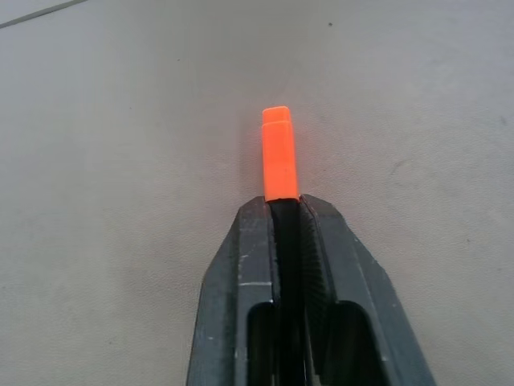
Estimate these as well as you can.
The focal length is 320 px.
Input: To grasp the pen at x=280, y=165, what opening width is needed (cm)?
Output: The estimated width of the pen at x=280, y=165 is 1.0 centimetres.
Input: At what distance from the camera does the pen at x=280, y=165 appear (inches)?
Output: From the viewpoint of this photo, the pen at x=280, y=165 is 3.8 inches away.
